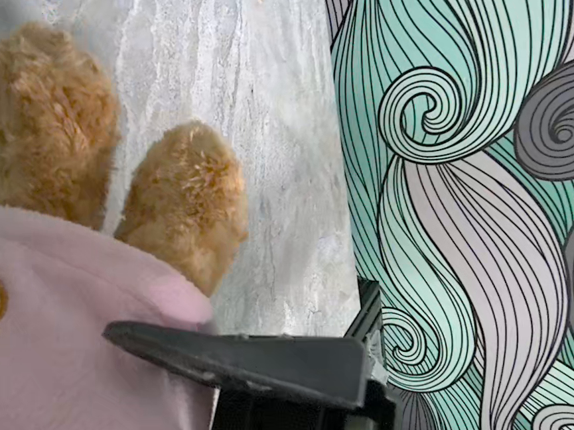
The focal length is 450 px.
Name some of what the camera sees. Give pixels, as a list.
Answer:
- pink fleece garment (12, 389)

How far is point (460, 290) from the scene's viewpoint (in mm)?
679

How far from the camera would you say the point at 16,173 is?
0.159 meters

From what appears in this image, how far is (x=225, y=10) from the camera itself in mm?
368

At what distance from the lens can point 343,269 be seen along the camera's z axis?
0.594 meters

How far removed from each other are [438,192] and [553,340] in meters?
0.237

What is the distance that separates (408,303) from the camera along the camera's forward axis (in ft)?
2.354

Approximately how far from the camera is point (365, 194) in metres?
0.685

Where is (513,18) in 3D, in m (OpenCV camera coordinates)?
(0.237, -0.197, 0.551)

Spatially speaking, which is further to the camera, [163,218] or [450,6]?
[450,6]

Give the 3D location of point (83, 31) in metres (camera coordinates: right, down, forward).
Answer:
(-0.118, -0.098, 0.247)

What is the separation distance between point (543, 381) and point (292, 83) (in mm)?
528

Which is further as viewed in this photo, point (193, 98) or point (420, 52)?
point (420, 52)

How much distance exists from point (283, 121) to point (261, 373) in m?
0.354

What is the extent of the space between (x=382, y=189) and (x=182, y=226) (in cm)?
53.8

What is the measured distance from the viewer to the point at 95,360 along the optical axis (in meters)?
0.111

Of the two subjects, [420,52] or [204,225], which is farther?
[420,52]

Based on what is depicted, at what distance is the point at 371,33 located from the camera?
24.04 inches
